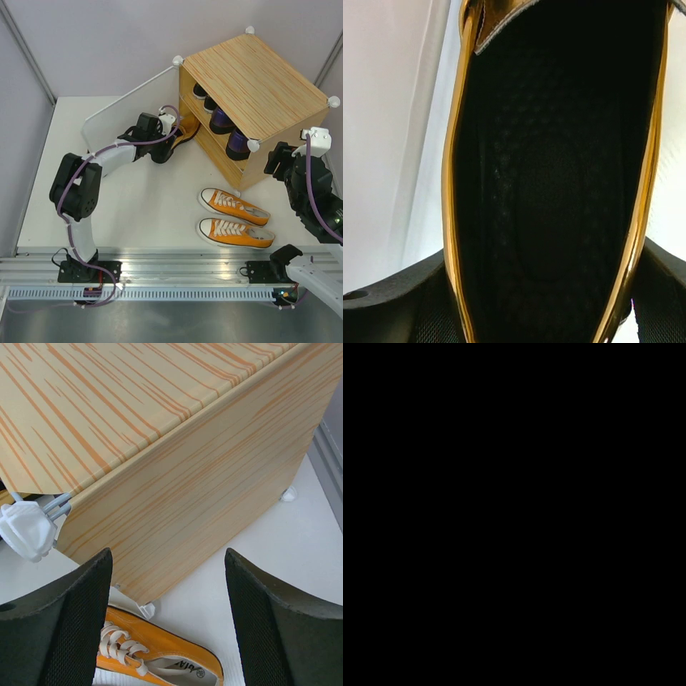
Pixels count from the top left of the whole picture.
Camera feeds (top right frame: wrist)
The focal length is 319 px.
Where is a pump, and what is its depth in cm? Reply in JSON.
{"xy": [550, 203], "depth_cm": 13.0}
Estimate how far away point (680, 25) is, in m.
0.19
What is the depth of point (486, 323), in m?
0.12
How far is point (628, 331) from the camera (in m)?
0.21
